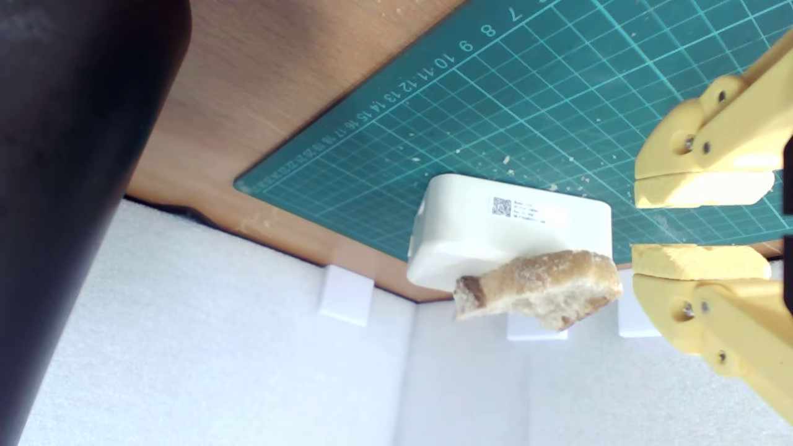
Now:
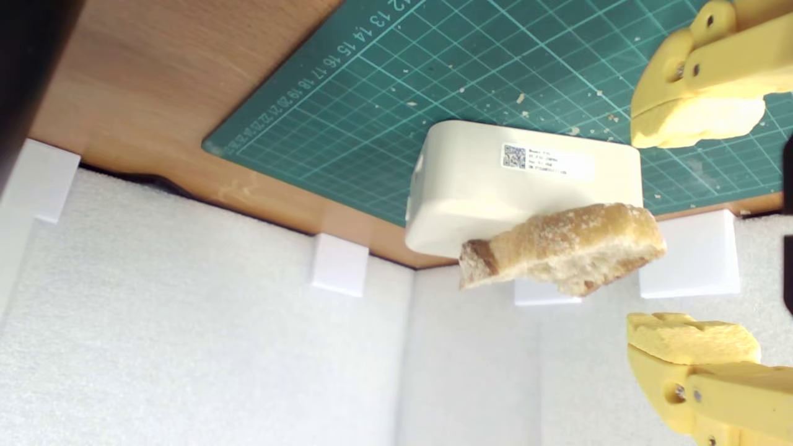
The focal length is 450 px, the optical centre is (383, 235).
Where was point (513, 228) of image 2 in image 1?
[499, 268]
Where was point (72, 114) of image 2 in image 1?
hidden
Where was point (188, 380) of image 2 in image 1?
[204, 395]
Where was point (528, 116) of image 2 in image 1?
[513, 174]
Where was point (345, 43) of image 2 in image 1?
[363, 111]
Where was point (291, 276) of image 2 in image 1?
[302, 303]
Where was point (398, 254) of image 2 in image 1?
[400, 287]
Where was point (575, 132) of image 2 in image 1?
[554, 188]
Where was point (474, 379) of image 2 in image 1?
[469, 408]
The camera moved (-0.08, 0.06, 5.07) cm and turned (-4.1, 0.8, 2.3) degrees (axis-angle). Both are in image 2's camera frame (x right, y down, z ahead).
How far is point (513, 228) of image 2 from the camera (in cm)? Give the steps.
Same point in image 1: (499, 268)
Lens distortion: small
With the camera's turn undone = (499, 268) rotated by (4.1, -0.8, -2.3) degrees = (493, 231)
Shift in x = 493 − 513 = -20 px
Pixels from centre = 493 − 383 = 110 px
Depth = (focal length × move right − pixels from centre × move ahead) ÷ shift = (450 × (-0.08) − 110 × 5.07) ÷ (-20) = (-36 − 557.7) ÷ (-20) = -593.7 ÷ (-20) = 29.7 cm
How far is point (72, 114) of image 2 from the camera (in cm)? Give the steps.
Same point in image 1: hidden, so can't triangulate
Depth ≈ 37.9 cm
